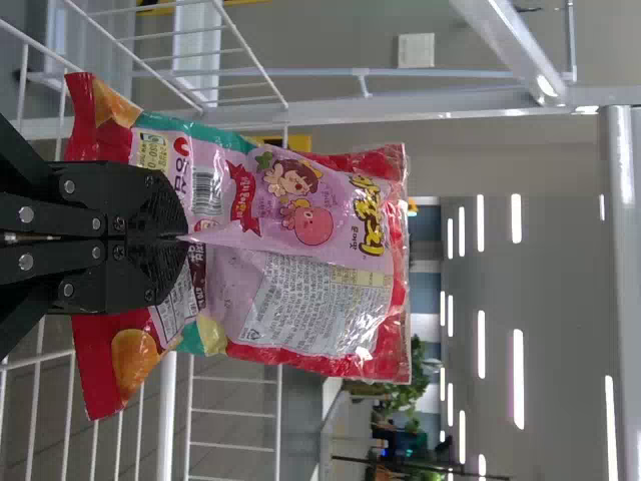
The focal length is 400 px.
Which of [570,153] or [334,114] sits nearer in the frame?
[334,114]

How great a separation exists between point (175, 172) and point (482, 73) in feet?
3.45

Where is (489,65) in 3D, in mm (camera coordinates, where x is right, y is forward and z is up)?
(557, 1283, 563)

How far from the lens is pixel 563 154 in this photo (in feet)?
4.32

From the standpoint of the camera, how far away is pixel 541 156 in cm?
134.3

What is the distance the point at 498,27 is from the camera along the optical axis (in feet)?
0.65

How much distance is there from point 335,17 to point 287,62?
0.761 ft

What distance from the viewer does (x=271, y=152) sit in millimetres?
244

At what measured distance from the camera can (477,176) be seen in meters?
1.61

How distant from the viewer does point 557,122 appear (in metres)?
1.22

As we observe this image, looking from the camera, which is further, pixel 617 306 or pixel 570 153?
pixel 570 153

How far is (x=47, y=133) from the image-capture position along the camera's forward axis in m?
0.37

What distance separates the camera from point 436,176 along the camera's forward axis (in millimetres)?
1624

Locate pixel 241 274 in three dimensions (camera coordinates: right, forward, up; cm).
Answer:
(-4.3, 21.8, -2.1)

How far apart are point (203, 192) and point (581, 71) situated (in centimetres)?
142.7

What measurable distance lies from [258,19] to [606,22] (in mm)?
1167

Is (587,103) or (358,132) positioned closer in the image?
(587,103)
